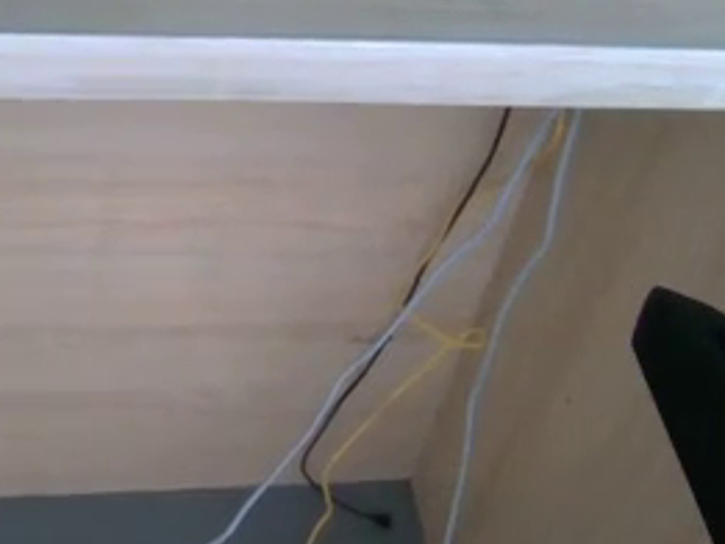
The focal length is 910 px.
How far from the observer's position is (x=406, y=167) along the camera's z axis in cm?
91.6

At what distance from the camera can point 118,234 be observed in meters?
0.90

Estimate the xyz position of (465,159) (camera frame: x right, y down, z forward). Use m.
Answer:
(0.094, -0.105, 0.922)

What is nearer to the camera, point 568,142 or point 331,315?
point 568,142

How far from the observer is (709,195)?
70.6cm

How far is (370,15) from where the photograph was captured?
235mm

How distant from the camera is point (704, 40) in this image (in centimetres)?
25.1

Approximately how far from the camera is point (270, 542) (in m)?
1.18

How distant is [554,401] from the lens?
0.91 m

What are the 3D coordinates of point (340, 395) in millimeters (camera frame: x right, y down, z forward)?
(-29, 151, 1125)

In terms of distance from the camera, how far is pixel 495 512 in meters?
1.02

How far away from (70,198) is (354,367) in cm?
40.2

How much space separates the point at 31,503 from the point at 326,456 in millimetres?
395

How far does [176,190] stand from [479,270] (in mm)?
332

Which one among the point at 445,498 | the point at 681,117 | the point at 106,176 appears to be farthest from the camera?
the point at 445,498

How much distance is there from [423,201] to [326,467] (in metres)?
0.45

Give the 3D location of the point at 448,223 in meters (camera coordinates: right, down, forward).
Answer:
(0.084, -0.047, 0.975)

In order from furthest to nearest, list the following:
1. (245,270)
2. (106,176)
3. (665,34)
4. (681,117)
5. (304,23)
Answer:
(245,270)
(106,176)
(681,117)
(665,34)
(304,23)

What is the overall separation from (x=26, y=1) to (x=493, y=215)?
0.76 metres

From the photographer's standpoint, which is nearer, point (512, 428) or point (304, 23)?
point (304, 23)

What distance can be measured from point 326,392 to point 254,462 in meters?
0.16

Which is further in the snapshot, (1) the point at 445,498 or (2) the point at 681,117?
(1) the point at 445,498

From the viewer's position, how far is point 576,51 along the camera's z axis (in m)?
0.24
